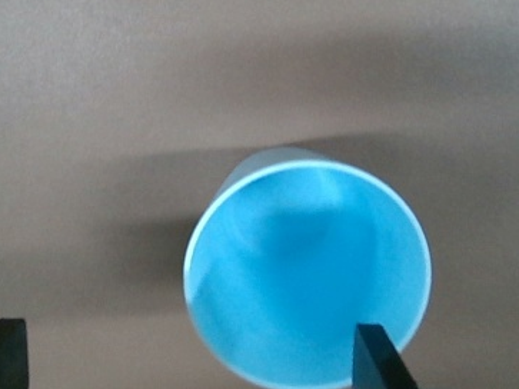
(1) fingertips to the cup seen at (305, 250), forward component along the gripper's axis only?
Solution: 0.089 m forward.
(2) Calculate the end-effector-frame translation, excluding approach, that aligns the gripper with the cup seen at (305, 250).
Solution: 0.046 m right and 0.006 m up.
